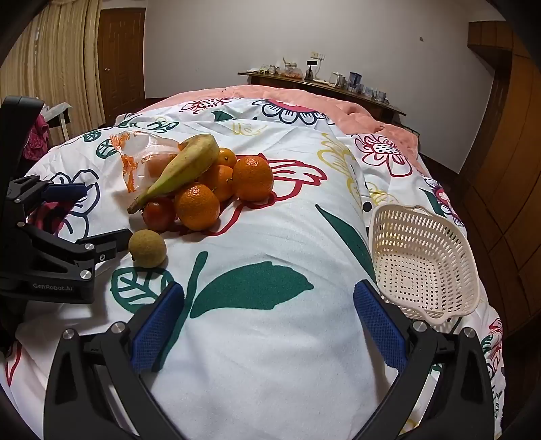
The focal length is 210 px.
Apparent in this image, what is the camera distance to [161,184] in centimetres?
14.5

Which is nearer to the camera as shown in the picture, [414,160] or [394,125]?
[414,160]

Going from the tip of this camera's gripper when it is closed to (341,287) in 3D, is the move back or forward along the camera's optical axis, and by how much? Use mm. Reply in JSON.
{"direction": "back", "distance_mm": 20}

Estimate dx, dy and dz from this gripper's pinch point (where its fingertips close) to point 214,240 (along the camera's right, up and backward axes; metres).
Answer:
(-0.040, 0.024, -0.017)

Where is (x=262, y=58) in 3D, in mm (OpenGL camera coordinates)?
(-82, 2229, -2176)

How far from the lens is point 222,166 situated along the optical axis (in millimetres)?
191

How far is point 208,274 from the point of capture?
0.382 ft

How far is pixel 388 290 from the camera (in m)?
0.234

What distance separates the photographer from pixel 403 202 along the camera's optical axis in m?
0.349

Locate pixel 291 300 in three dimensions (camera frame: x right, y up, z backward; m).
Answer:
(0.011, -0.038, -0.098)

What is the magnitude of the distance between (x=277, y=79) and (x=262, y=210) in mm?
2437

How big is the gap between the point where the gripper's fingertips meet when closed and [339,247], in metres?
0.052

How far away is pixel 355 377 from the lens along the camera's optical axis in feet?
0.235

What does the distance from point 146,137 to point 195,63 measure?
342.3 centimetres

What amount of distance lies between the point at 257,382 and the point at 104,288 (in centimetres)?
11.6

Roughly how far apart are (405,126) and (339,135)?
2.642 meters

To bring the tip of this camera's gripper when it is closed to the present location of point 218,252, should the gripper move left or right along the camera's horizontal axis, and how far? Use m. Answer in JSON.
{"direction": "left", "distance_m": 0.033}

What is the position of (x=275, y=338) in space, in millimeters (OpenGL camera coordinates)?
(3, -51, -82)

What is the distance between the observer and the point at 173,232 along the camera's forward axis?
0.160m

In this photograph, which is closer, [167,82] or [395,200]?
[395,200]

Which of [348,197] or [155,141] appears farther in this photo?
[348,197]

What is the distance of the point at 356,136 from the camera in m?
0.479

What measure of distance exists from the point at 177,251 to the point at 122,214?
0.073 metres

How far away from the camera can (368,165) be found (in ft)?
1.359

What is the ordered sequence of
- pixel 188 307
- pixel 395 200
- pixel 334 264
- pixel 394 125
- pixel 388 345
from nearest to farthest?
pixel 388 345 < pixel 188 307 < pixel 334 264 < pixel 395 200 < pixel 394 125

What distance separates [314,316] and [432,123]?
10.684ft

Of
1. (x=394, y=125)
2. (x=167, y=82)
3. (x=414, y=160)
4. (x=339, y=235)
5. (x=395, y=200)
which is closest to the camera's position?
(x=339, y=235)
